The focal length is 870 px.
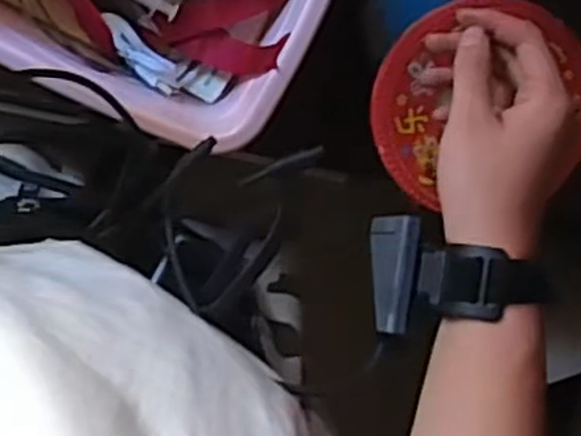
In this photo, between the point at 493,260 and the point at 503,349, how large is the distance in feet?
0.139

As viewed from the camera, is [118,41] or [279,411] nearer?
[279,411]

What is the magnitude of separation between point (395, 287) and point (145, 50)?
0.877 feet

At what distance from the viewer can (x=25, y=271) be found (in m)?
0.402

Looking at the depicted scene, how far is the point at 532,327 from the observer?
43.2cm

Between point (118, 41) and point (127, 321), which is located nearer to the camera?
point (127, 321)

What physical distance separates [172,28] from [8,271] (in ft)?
0.927

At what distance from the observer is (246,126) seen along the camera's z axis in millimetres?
559

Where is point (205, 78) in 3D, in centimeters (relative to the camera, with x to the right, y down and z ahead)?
(-6.4, -10.4, 64.1)

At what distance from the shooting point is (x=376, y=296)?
475mm

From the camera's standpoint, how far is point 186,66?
2.085ft

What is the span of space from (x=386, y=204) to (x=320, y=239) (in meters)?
0.069

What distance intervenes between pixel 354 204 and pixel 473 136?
33.5cm

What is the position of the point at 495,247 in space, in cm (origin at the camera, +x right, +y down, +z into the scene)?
(10.1, 1.4, 43.9)

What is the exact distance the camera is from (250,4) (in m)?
0.613

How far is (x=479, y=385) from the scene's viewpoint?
1.424 ft

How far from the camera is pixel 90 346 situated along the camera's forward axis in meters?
0.352

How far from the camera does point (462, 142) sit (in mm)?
450

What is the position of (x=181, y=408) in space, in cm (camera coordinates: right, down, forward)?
(-4.2, 7.2, 33.8)

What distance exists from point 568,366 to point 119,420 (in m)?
0.704
